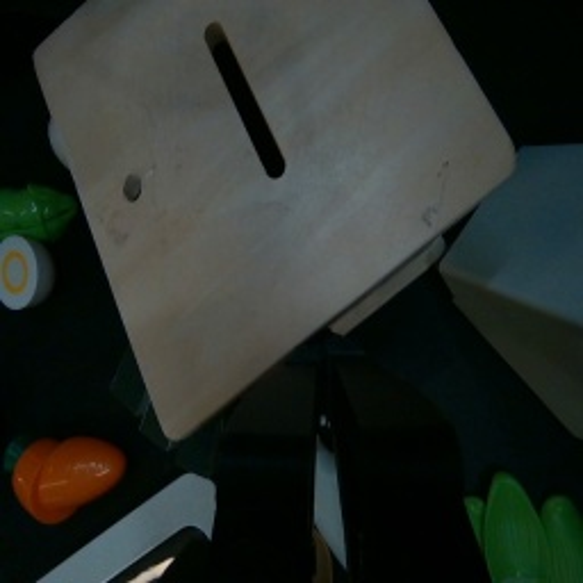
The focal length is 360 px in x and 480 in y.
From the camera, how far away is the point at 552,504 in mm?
196

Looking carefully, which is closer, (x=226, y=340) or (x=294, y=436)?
(x=294, y=436)

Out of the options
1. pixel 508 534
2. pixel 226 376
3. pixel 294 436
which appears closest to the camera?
pixel 294 436

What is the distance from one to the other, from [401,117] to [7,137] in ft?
1.15

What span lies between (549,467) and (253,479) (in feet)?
0.68

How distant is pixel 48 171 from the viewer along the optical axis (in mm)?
293

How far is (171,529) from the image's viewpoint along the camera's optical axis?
23.2 cm

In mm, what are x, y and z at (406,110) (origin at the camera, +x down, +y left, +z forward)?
(-42, -35, 111)

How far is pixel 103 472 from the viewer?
0.22m

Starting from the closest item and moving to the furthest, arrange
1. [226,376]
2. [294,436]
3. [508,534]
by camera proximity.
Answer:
1. [294,436]
2. [226,376]
3. [508,534]

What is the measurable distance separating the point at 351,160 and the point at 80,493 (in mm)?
224

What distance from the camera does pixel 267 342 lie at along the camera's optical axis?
109 mm

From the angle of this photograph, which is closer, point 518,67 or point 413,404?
point 413,404

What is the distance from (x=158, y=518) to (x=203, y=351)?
6.69 inches

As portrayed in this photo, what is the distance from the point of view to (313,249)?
4.34 inches

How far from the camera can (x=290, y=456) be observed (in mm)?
72

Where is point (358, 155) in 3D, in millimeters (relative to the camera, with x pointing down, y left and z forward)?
(-31, -20, 112)

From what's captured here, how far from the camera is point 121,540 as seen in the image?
237 millimetres

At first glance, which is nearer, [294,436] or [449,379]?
[294,436]

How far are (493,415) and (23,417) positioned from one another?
1.071 ft

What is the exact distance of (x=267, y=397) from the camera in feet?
0.29

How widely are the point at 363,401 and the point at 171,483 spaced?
0.20 m

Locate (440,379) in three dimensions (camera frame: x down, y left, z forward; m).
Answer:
(0.041, -0.091, 0.219)
